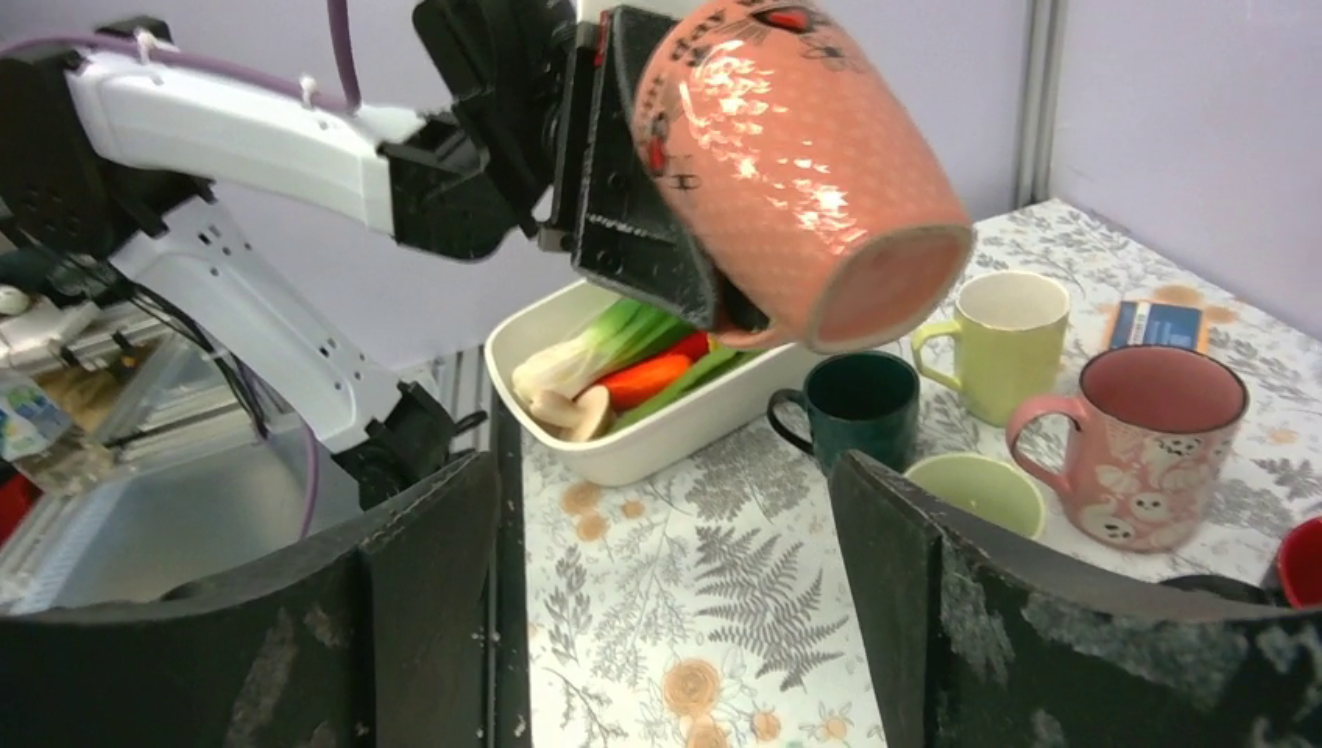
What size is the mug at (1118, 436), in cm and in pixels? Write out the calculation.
Physical size ≈ 13.4 cm
Edges: (1082, 529), (1155, 345)
Apparent size = √((1155 − 1082)² + (529 − 345)²) = 198 px
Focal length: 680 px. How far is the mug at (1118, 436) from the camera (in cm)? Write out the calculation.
Distance = focal length × physical size / apparent size = 680 × 13.4 / 198 = 46.0 cm
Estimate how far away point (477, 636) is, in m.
0.528
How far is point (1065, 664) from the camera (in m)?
0.061
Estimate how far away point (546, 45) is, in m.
0.305
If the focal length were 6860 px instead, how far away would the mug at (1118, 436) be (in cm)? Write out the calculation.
Distance = focal length × physical size / apparent size = 6860 × 13.4 / 198 = 464.3 cm
